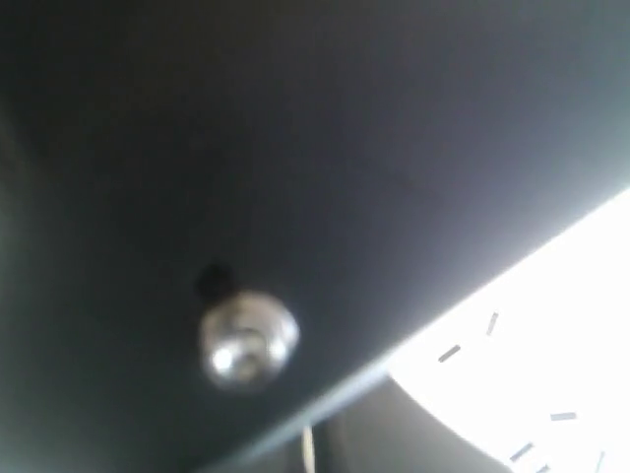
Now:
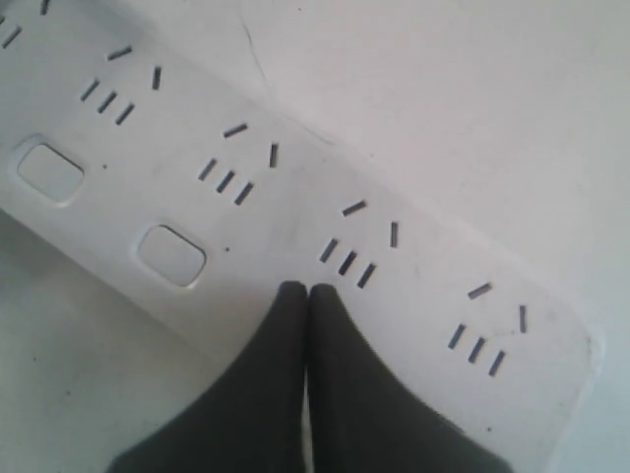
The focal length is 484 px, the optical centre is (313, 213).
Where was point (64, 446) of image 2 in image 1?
out of view
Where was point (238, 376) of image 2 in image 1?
on the gripper
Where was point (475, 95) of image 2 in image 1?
out of view
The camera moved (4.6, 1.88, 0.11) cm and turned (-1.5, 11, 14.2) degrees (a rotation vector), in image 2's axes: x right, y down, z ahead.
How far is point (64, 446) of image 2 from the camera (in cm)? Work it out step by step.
Same point in image 1: out of view, so can't triangulate
Depth by eye ≈ 13.9 cm
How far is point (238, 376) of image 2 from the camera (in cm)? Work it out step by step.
Same point in image 1: it moves with the camera, so can't triangulate
Depth by eye ≈ 8.2 cm
